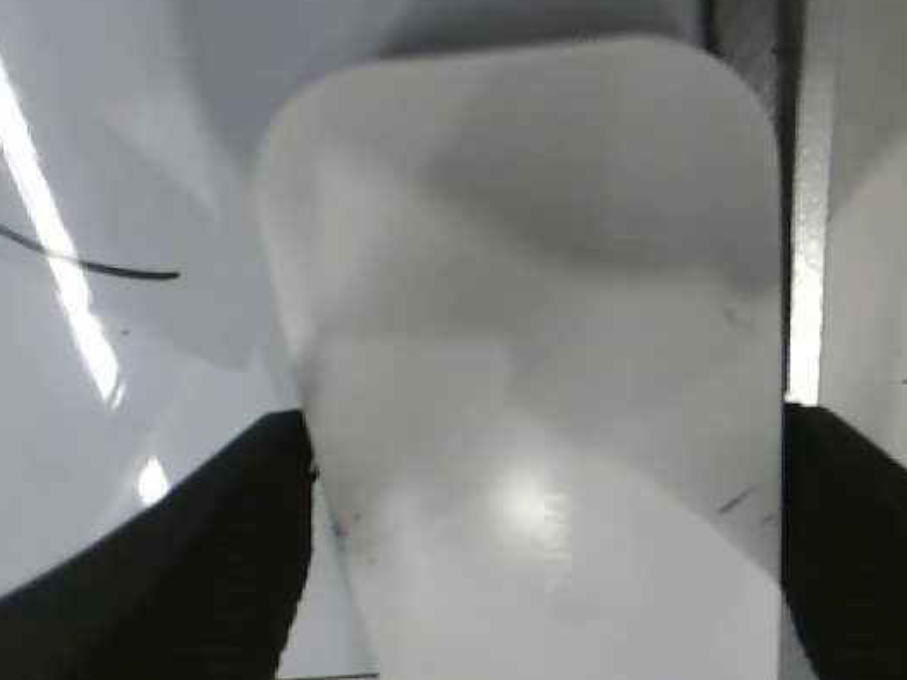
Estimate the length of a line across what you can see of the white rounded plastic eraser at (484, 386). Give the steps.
True size ≈ 6.1 cm
Edges: (301, 390), (778, 382)
Size in the image = √((778 - 301)² + (390 - 382)²) = 477 px
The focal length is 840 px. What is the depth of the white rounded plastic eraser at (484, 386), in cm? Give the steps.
Distance = focal length × true size / size in the image = 840 × 6.1 / 477 = 10.7 cm
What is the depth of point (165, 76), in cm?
11.9
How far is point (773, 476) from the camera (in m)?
0.112
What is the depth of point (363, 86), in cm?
9.8
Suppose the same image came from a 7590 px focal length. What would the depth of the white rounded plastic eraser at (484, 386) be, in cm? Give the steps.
Distance = focal length × true size / size in the image = 7590 × 6.1 / 477 = 97.1 cm
